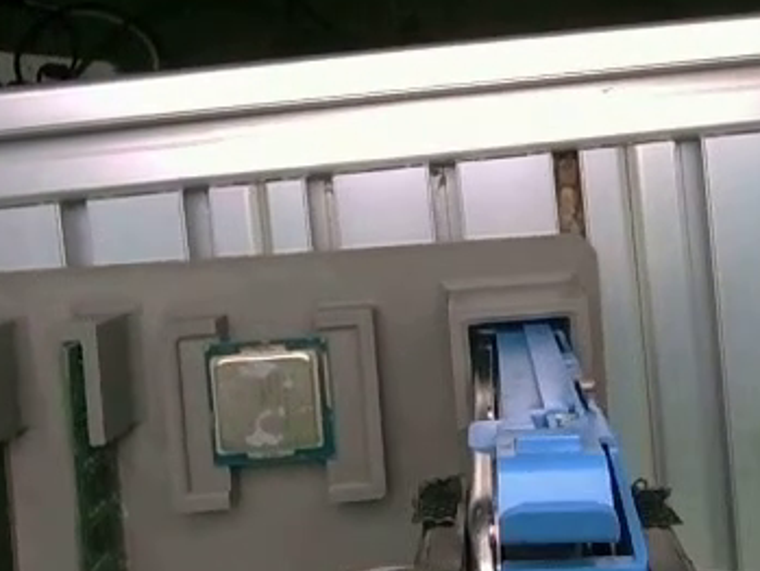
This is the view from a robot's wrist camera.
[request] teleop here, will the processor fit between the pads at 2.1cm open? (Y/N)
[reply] N
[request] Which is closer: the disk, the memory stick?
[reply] The disk is the nearer one.
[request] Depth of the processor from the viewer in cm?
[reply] 25.7cm, roughly.
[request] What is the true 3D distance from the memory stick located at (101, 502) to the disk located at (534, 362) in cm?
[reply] About 14.6cm.
